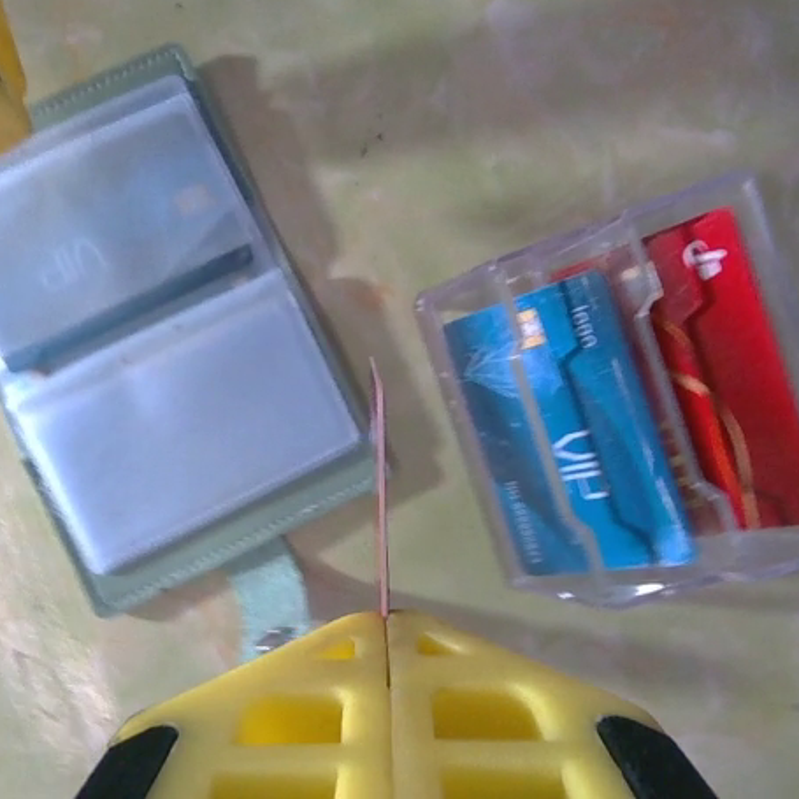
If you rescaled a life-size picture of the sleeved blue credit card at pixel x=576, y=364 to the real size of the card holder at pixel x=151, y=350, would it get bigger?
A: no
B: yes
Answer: B
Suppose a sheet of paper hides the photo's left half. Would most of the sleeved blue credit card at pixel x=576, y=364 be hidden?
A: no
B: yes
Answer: A
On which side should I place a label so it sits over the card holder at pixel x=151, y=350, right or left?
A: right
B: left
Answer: B
